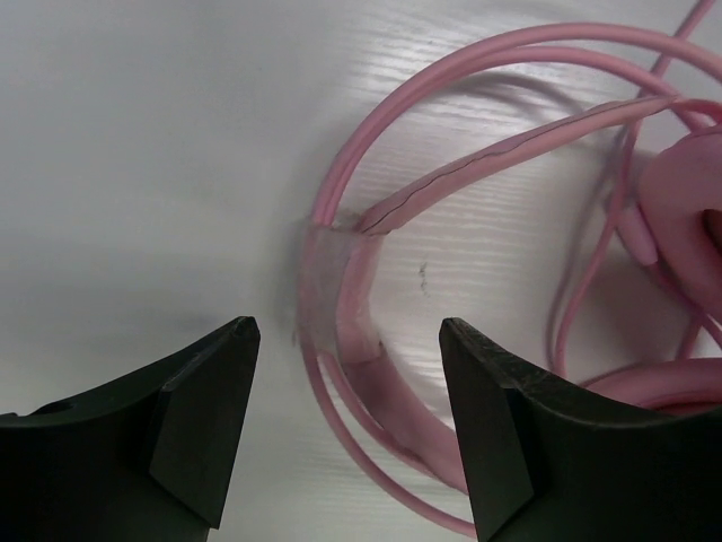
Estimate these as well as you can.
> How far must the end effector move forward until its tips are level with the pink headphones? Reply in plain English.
Projected onto the approach axis, the distance from the fingertips to the pink headphones comes to 0.048 m.
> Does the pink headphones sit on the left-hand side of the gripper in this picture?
no
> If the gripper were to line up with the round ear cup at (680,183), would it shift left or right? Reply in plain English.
To reach the round ear cup at (680,183), the hand has to go right.
